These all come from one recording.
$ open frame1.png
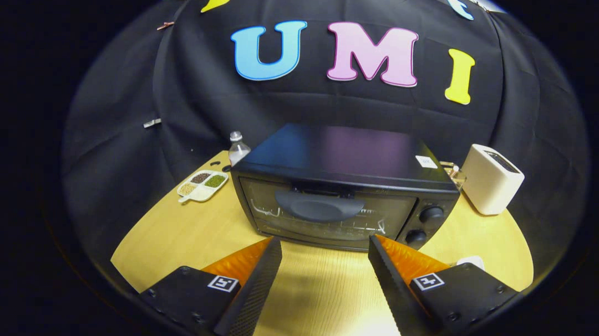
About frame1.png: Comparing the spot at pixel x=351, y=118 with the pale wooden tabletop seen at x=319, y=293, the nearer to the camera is the pale wooden tabletop seen at x=319, y=293.
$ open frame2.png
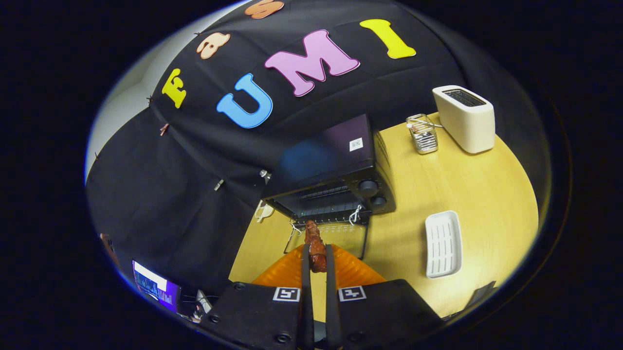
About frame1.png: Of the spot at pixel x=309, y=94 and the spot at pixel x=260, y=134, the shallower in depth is the spot at pixel x=309, y=94.
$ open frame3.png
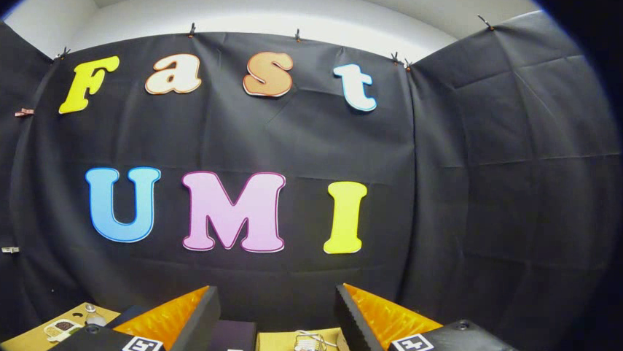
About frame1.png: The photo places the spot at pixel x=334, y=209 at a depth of 8 in.
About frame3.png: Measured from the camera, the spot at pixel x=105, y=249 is 25 in away.
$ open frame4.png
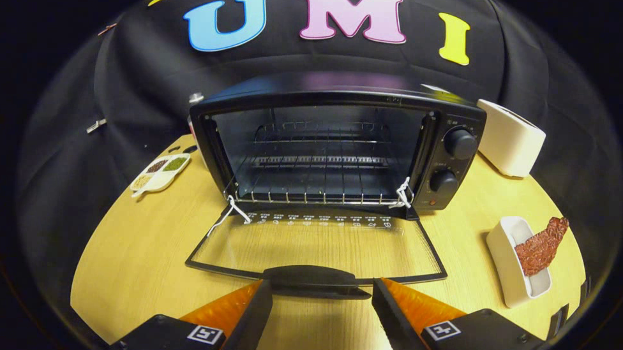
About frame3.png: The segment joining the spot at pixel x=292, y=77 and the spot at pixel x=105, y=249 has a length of 44 in.
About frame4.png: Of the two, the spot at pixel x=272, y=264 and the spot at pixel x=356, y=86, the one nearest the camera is the spot at pixel x=356, y=86.
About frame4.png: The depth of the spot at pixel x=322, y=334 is 6 in.
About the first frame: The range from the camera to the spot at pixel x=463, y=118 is 22 in.
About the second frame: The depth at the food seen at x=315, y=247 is 5 in.
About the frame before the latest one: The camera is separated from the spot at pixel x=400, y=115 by 42 in.
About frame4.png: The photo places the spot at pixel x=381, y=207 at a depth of 11 in.
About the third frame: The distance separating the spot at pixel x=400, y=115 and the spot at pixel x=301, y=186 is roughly 25 in.
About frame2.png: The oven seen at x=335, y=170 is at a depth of 12 in.
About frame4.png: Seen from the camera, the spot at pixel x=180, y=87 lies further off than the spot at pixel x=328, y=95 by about 17 in.
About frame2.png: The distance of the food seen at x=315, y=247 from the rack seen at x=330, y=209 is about 15 in.
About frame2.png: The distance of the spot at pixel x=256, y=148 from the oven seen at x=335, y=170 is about 31 in.
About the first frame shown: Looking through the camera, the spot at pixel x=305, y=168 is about 9 in away.
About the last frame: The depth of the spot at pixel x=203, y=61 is 23 in.
